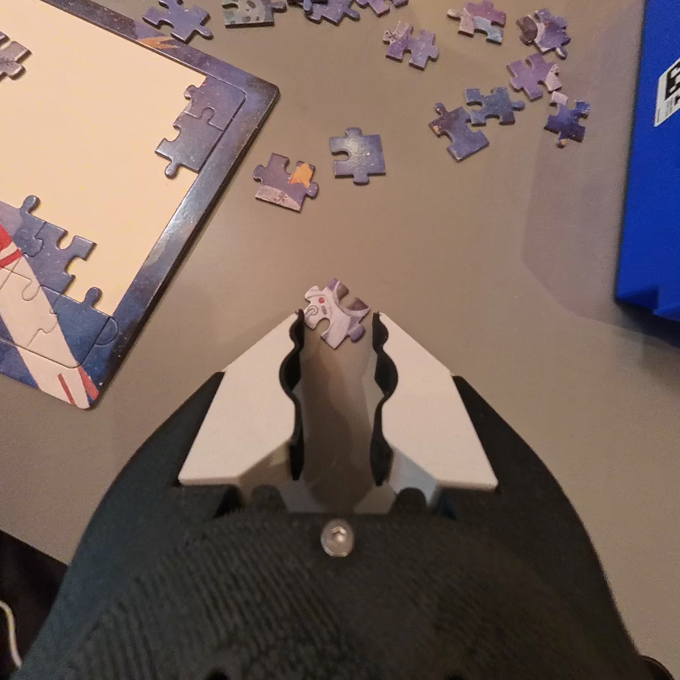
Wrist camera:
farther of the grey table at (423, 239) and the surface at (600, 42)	surface at (600, 42)
